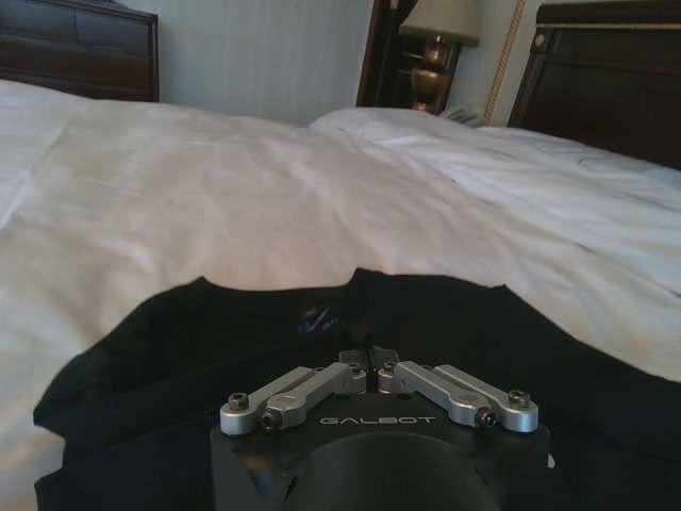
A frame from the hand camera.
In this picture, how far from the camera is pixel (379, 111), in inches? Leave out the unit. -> 59.6
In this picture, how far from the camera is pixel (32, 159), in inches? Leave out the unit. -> 22.4
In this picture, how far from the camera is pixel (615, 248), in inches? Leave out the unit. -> 25.2
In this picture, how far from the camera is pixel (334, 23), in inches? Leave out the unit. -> 125.8
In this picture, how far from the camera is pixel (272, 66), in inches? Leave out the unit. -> 123.9
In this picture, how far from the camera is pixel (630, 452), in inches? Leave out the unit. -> 11.1
